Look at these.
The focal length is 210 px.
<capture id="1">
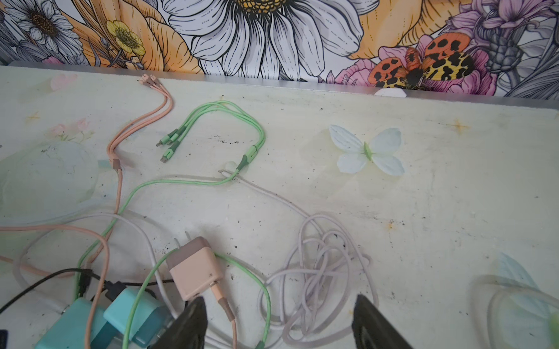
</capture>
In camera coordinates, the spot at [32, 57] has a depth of 493 millimeters.
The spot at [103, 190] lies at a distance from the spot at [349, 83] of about 431 millimeters.
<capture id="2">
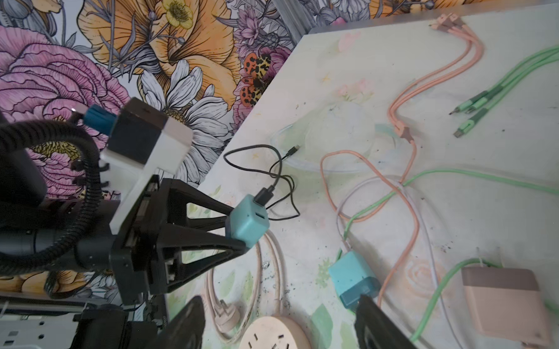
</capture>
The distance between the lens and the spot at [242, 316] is 316 millimeters.
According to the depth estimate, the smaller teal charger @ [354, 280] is 216 millimeters from the camera.
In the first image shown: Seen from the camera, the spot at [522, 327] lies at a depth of 189 millimeters.
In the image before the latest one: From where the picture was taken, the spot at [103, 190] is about 290 millimeters away.
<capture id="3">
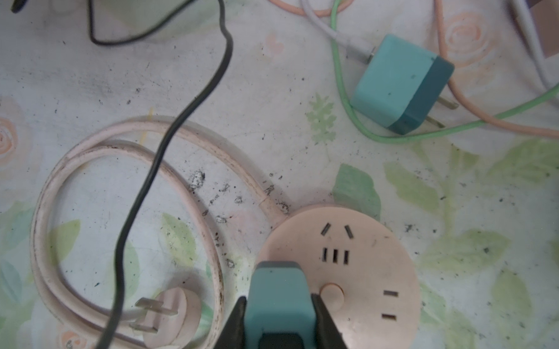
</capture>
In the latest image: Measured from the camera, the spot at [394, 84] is 128 millimeters away.
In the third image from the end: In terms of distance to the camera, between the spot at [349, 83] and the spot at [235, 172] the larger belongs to the spot at [349, 83].
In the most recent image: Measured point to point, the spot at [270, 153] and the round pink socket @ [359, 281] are 98 millimeters apart.
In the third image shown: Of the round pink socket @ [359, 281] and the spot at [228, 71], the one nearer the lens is the round pink socket @ [359, 281].
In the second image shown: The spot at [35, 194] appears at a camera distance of 150 millimeters.
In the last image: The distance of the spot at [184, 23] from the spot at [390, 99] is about 167 millimeters.
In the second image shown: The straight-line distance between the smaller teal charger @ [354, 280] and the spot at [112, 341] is 390 millimeters.
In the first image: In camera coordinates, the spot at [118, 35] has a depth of 414 millimeters.
